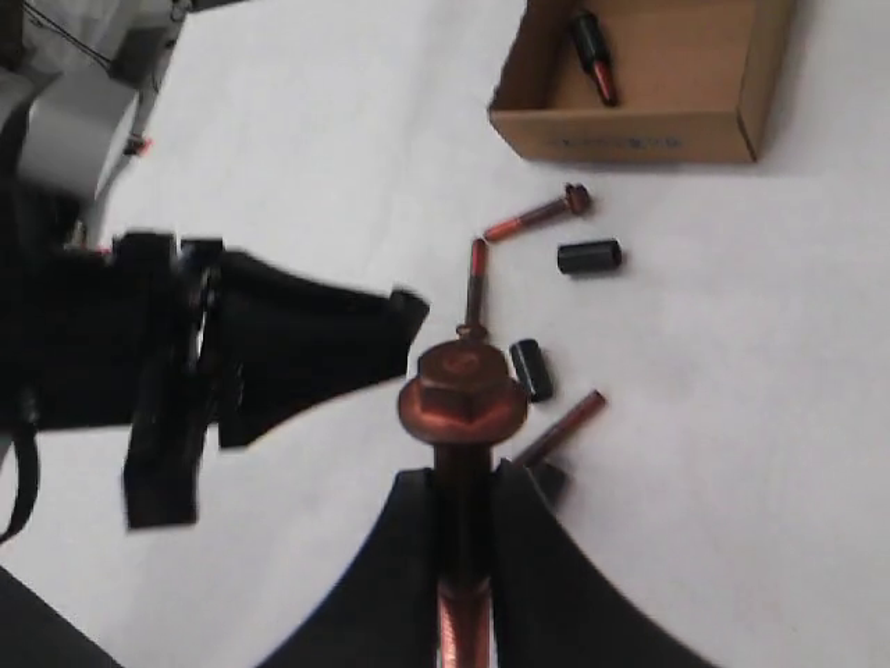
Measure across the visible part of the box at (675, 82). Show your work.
Physical span ≈ 14.8 cm
Endpoints: (499, 82), (775, 82)
Apparent span = 775 − 499 = 276 px
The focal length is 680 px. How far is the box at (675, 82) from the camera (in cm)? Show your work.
Distance = focal length × physical span ÷ apparent span = 680 × 14.8 ÷ 276 = 36.5 cm
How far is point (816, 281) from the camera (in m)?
0.320
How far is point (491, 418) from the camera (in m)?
0.092
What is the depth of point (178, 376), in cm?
22.4
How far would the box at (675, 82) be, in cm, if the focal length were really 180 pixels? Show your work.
Distance = focal length × physical span ÷ apparent span = 180 × 14.8 ÷ 276 = 9.7 cm
